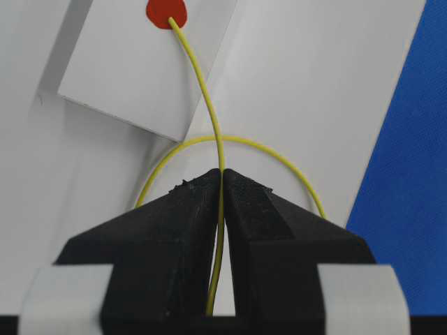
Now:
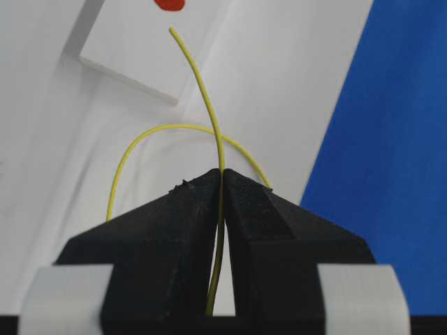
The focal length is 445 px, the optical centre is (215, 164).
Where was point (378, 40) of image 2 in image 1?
[431, 40]
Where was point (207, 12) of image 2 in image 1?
[214, 26]
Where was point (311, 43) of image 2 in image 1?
[348, 51]
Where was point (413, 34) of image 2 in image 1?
out of view
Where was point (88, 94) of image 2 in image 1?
[73, 136]
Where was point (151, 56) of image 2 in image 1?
[147, 89]
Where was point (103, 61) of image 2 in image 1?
[87, 100]
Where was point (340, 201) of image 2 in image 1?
[385, 242]
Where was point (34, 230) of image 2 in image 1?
[21, 303]
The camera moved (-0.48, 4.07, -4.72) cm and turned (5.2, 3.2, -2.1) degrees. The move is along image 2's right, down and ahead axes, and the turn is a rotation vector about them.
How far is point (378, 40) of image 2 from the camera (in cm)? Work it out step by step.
Match in image 1: (431, 40)
Lens distortion: small
With the camera's turn undone = (431, 40) rotated by (-5.2, -3.2, 2.1) degrees = (401, 92)
Disparity in y = 92 - 40 = 52 px
Pixels from centre = 92 - 164 = -72 px
Depth = (focal length · move down - pixels from centre · move ahead) / disparity = (445 · 4.07 - (-72) · (-4.72)) / 52 = (1811.15 - 339.84) / 52 = 1471.31 / 52 = 28.3 cm
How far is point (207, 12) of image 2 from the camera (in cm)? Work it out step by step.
Match in image 1: (214, 26)
Lens distortion: small
With the camera's turn undone = (214, 26) rotated by (-5.2, -3.2, 2.1) degrees = (194, 69)
Disparity in y = 69 - 12 = 57 px
Pixels from centre = 69 - 164 = -95 px
Depth = (focal length · move down - pixels from centre · move ahead) / disparity = (445 · 4.07 - (-95) · (-4.72)) / 57 = (1811.15 - 448.4) / 57 = 1362.75 / 57 = 23.9 cm
